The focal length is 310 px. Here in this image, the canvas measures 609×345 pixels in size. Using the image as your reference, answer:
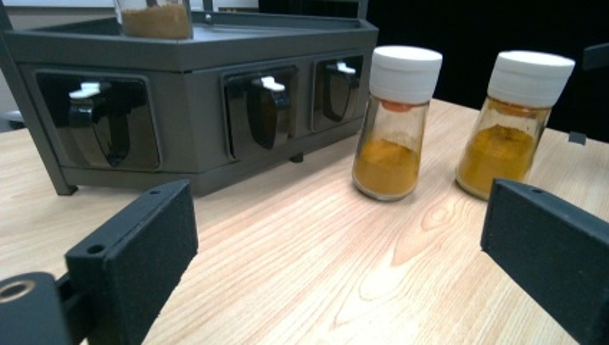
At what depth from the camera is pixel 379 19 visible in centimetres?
118.1

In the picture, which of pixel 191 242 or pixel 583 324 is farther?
pixel 191 242

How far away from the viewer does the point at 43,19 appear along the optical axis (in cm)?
110.6

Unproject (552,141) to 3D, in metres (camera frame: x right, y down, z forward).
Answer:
(0.372, -0.047, 0.465)

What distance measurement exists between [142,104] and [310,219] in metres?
0.167

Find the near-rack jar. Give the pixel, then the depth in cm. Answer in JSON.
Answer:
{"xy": [394, 121], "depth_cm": 26.7}

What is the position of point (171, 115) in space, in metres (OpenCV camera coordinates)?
(-0.108, -0.047, 0.253)

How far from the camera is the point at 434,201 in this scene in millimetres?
312

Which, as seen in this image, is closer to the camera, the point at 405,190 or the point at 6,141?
the point at 405,190

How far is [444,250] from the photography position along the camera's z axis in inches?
9.93

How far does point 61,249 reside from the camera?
234mm

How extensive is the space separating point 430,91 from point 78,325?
0.859 ft

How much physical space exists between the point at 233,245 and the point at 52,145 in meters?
0.182

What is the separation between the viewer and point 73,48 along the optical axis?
0.227 m

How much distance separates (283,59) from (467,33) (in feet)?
2.580

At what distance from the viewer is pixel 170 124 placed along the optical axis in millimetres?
257

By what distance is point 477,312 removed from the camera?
20.4cm

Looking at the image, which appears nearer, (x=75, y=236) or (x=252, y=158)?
(x=75, y=236)
